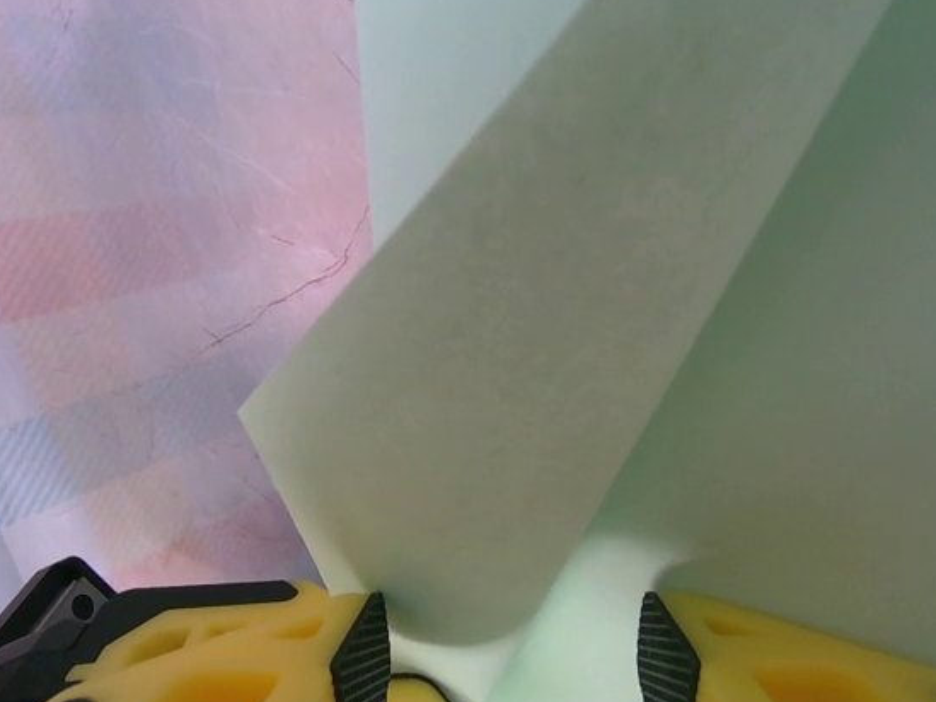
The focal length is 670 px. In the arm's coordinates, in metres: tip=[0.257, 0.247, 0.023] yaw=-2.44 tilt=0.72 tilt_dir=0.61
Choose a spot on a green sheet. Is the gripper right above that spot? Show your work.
Green sheet: at (529, 355)
Going straight down, the gripper lands at: (539, 602)
Error right in the picture ≈ 0.000 m
Error up in the picture ≈ 0.039 m
Picture right, in the arm's axes = (cos(yaw), sin(yaw)) = (cos(-2.44), sin(-2.44)) = (-0.764, -0.645)
Picture up, in the arm's axes = (-sin(yaw), cos(yaw)) = (0.645, -0.764)
Move = error right * picture right + error up * picture up = 0.000 * (-0.764, -0.645) + 0.039 * (0.645, -0.764) = (0.025, -0.030) m
Goal = tip + move = (0.257, 0.247) + (0.025, -0.030) = (0.282, 0.217) m
Length of the move = sqrt(0.025^2 + (-0.030)^2) = 0.039 m
Lined up (within 0.02 m)? 0.039 >= 0.02, so no
